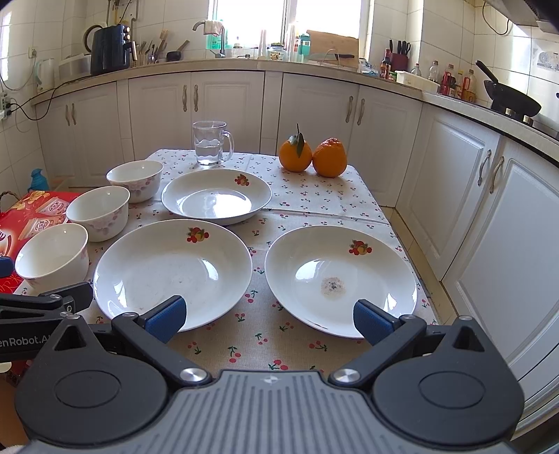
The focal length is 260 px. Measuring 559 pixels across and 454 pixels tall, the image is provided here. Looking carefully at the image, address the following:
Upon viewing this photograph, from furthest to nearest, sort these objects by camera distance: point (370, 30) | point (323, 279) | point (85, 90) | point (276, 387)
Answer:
point (370, 30), point (85, 90), point (323, 279), point (276, 387)

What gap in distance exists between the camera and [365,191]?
549 mm

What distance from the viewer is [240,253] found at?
302 mm

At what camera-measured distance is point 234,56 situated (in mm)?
1405

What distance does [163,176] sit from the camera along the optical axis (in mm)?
526

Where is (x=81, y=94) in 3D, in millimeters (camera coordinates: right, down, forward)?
(-1132, -874, 1066)

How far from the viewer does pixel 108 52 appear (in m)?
0.961

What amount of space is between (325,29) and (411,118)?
895 millimetres

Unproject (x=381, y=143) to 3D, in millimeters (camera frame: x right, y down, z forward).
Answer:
(600, -520, 1248)

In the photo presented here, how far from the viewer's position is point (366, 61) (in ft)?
4.357

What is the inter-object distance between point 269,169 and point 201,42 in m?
1.446

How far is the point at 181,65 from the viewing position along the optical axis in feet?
3.325

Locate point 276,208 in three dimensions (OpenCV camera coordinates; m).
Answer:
(0.011, -0.054, 0.454)

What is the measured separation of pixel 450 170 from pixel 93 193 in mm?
1233

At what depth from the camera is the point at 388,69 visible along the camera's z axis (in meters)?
1.296

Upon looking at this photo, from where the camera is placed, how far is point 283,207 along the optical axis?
1.507 feet

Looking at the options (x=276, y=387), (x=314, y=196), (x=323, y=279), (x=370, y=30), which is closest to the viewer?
(x=276, y=387)

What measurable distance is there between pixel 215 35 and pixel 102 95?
0.763 meters

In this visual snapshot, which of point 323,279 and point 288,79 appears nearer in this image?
point 323,279

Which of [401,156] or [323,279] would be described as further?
[401,156]

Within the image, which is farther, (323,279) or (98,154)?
(98,154)

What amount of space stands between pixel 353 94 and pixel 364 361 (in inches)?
53.02

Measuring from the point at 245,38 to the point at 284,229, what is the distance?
5.458 feet
